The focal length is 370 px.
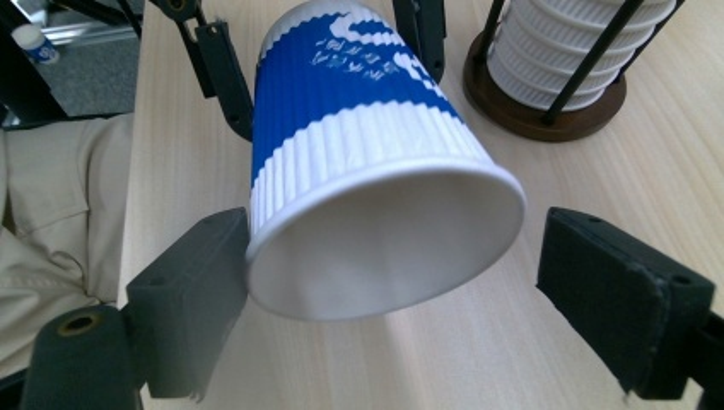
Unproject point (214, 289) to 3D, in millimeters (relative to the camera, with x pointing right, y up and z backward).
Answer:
(-28, -16, -72)

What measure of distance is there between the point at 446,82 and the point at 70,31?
144.7cm

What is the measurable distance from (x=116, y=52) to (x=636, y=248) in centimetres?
146.6

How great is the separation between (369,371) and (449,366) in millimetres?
40

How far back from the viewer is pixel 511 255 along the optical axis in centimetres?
21.0

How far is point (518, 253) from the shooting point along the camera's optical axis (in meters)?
0.21

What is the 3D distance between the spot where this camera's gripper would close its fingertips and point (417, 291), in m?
0.03

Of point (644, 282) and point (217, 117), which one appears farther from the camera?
point (217, 117)

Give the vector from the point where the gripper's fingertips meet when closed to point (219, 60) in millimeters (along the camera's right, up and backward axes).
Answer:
(-53, 51, -3)

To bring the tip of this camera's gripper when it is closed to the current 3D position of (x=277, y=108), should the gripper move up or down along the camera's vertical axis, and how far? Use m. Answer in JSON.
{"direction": "up", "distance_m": 0.032}

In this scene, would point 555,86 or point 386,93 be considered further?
point 555,86

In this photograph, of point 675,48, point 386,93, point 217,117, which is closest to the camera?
point 386,93

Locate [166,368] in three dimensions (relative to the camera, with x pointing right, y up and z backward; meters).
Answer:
(-0.034, -0.029, -0.065)

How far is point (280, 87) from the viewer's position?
105 millimetres

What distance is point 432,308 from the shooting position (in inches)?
7.79

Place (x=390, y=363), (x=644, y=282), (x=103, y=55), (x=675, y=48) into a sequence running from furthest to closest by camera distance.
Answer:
(x=103, y=55) → (x=675, y=48) → (x=390, y=363) → (x=644, y=282)

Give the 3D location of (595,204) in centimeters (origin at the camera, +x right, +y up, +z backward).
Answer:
(14.2, 0.0, -22.4)

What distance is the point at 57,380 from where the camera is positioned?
0.05m

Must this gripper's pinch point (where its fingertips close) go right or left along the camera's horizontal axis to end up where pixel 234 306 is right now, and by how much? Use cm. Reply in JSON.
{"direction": "left", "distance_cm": 3.6}

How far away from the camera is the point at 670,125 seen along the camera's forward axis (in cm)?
24.8

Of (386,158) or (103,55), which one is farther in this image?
(103,55)

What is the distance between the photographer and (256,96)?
0.12 m

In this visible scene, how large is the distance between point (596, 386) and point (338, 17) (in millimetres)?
204

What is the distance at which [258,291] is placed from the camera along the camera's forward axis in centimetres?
8.9

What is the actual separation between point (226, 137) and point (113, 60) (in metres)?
1.22

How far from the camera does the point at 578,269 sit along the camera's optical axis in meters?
0.08

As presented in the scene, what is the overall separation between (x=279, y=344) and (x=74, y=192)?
0.23m
